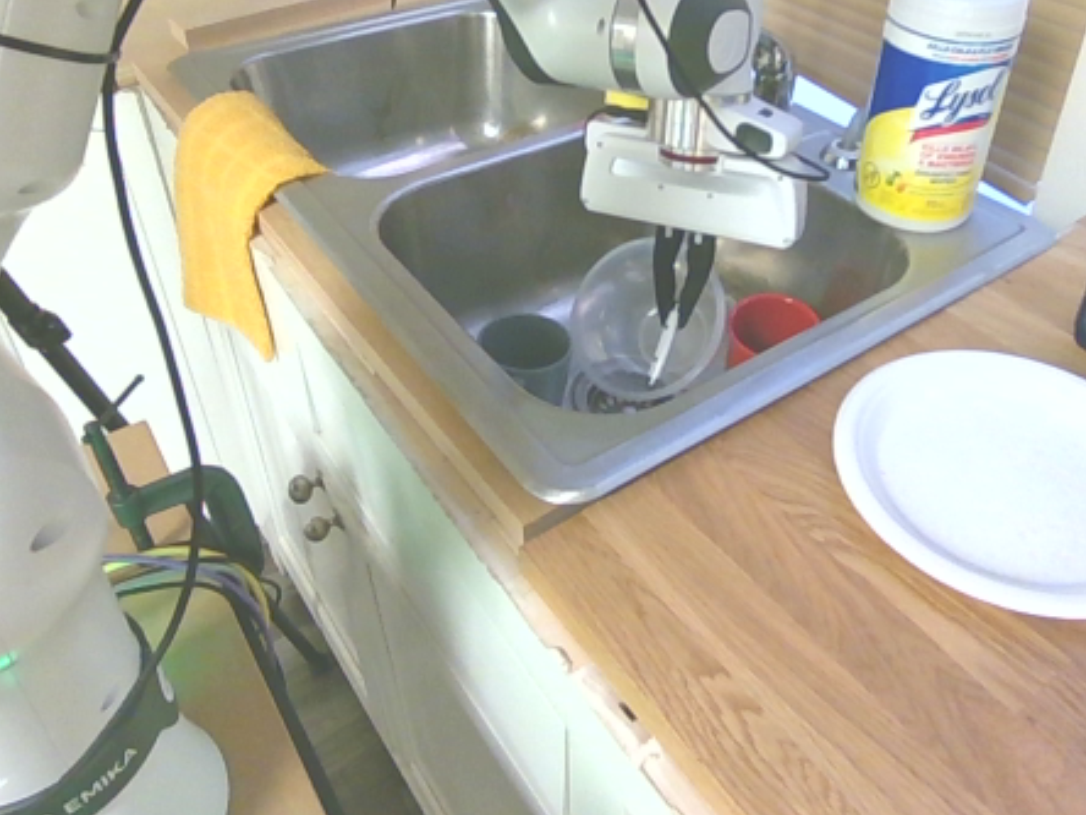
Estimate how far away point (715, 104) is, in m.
0.766
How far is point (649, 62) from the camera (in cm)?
67.4
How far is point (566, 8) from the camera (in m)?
0.697
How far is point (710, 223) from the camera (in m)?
0.823
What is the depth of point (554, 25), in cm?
70.3
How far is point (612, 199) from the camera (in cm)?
85.8
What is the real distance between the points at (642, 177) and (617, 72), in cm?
15.8
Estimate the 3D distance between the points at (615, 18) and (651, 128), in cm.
14.3
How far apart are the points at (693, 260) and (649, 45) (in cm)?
24.0
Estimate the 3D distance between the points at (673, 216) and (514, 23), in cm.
22.7
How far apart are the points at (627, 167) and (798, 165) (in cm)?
14.9
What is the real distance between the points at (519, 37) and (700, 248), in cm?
25.0
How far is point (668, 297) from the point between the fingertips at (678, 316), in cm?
2.6
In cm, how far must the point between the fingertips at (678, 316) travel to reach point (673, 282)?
3.9
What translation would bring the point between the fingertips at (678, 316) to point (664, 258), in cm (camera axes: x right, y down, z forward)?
-1.6, -5.4, -2.6
